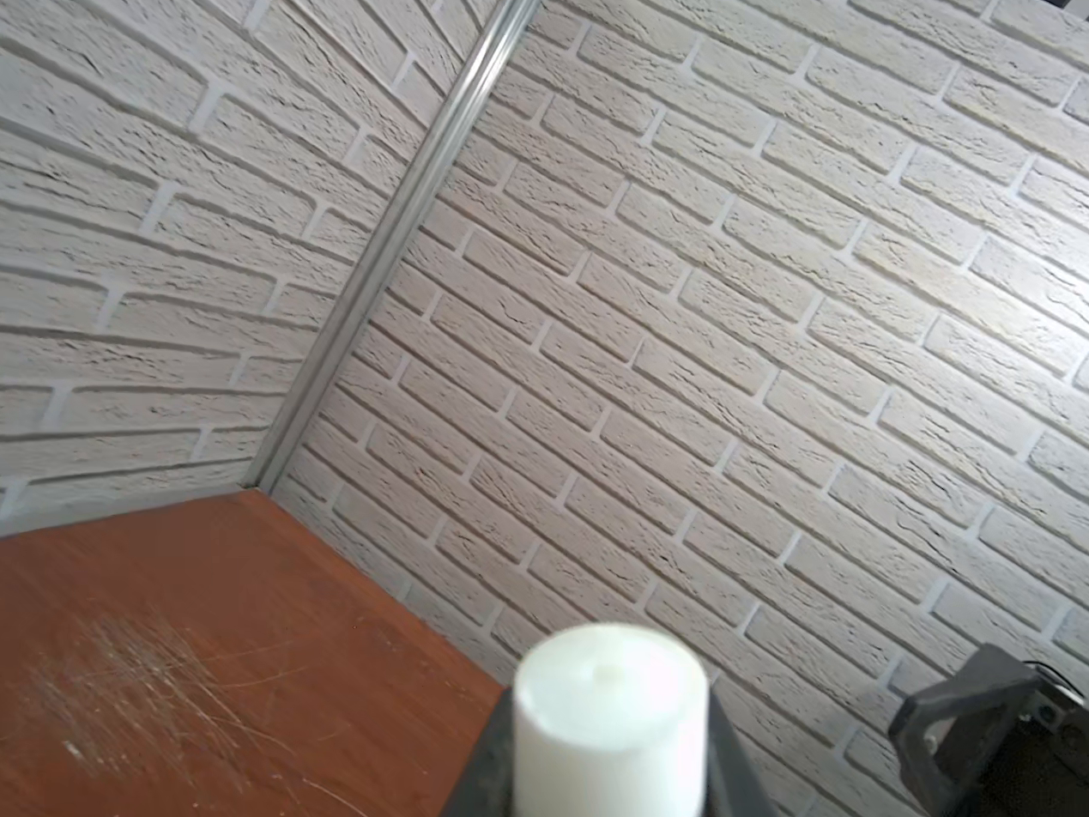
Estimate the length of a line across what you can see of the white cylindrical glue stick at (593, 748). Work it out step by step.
Physical span ≈ 2.3 cm
Edges: (513, 747), (705, 750)
Span in pixels = √((705 - 513)² + (750 - 747)²) = 192 px
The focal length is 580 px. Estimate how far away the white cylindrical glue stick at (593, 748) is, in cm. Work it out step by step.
Depth = focal length · physical span / span in pixels = 580 · 2.3 / 192 = 6.9 cm
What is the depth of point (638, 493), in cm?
71.0
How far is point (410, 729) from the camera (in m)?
0.55
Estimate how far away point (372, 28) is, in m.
0.59
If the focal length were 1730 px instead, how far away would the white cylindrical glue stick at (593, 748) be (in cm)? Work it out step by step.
Depth = focal length · physical span / span in pixels = 1730 · 2.3 / 192 = 20.7 cm
